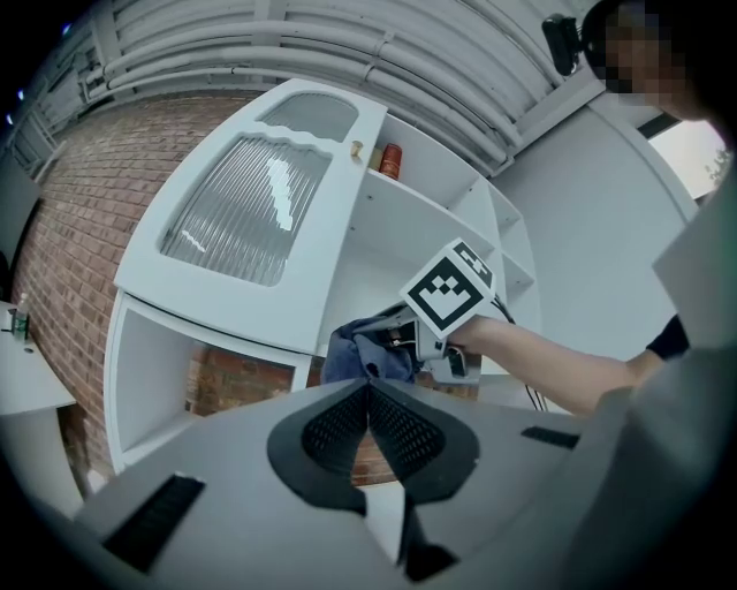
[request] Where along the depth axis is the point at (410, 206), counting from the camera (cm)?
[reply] approx. 35.2 cm
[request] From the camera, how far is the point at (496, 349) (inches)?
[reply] approx. 6.6 in
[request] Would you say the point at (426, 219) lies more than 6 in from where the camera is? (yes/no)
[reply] yes
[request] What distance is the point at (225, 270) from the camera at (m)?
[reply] approx. 0.171 m
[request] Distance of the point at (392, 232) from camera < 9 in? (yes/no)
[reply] no
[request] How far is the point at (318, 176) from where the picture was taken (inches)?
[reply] approx. 9.3 in
